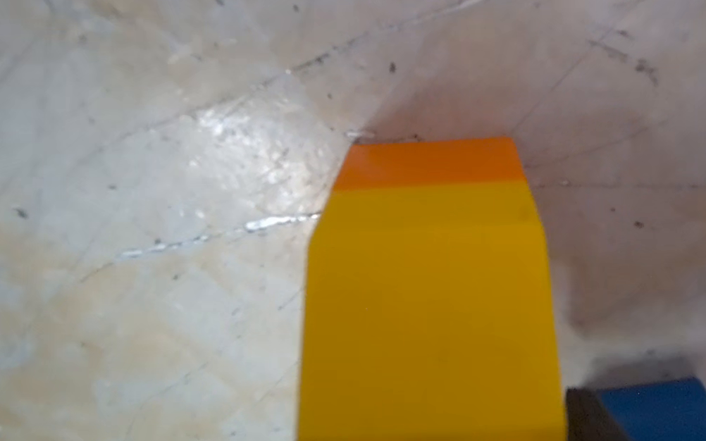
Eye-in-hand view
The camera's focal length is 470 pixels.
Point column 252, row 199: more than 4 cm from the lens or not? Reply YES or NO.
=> YES
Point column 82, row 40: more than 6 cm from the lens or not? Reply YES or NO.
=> YES
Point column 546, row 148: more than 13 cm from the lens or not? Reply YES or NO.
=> NO
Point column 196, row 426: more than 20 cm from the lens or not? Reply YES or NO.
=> NO
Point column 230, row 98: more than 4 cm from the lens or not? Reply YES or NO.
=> YES
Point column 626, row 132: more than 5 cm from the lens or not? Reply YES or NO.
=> YES
